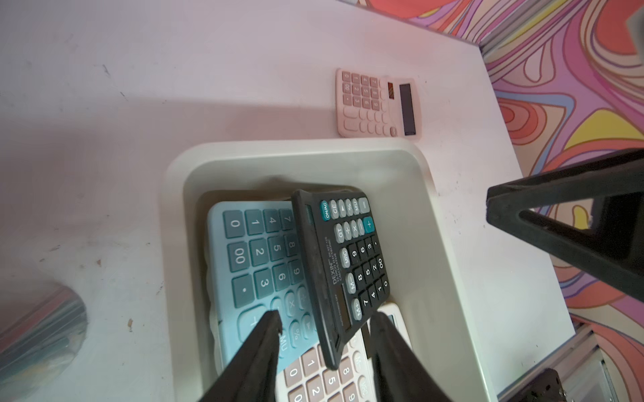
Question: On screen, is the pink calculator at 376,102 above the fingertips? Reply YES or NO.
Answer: YES

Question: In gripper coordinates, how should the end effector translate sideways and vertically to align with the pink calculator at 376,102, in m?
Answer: right 0.092 metres, up 0.050 metres

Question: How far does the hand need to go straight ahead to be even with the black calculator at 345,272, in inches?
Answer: 3.4 inches

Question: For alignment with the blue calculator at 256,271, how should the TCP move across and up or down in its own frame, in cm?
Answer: left 4.9 centimetres, down 3.3 centimetres

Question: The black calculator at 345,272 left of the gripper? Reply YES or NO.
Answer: NO

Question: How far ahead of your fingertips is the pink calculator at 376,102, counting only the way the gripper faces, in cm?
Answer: 34.5 centimetres

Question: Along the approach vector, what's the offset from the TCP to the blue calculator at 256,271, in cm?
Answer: 6.4 centimetres

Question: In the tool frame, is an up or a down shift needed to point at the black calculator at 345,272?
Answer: down

